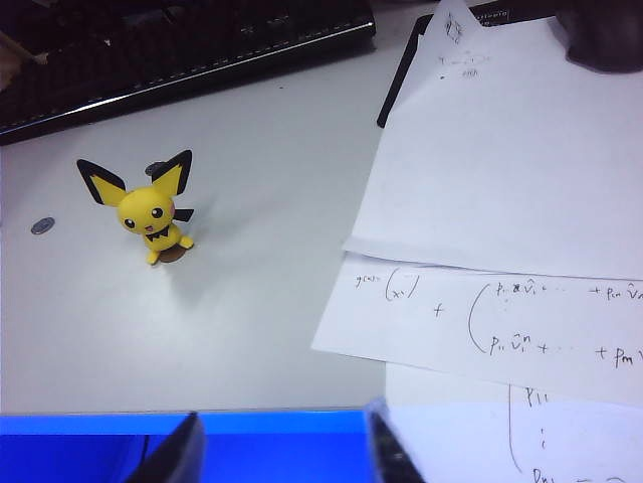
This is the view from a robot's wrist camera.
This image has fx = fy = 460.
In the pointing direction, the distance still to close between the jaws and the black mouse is 304 millimetres.
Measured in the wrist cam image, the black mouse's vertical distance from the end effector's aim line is 38 millimetres up.
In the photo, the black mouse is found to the right of the gripper.
